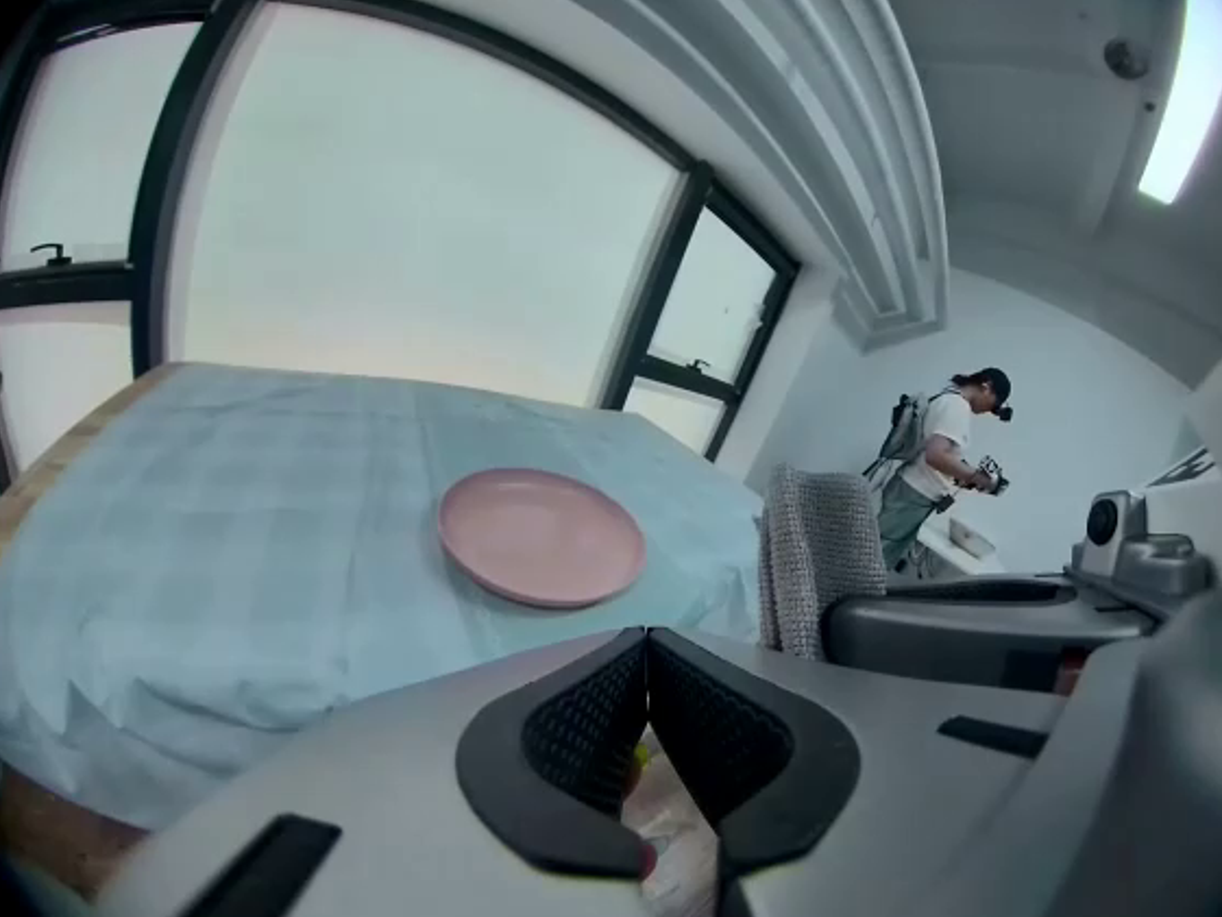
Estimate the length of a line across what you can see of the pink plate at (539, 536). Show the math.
Actual size ≈ 24.6 cm
Edges: (440, 505), (639, 571)
Apparent size = √((639 − 440)² + (571 − 505)²) = 210 px
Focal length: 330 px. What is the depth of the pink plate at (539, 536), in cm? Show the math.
Depth = focal length × actual size ÷ apparent size = 330 × 24.6 ÷ 210 = 38.7 cm
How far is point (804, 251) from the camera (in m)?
1.482
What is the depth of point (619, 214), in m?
1.077
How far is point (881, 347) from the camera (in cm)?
210.9
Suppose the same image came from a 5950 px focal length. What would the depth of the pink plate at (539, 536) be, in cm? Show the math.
Depth = focal length × actual size ÷ apparent size = 5950 × 24.6 ÷ 210 = 697.0 cm
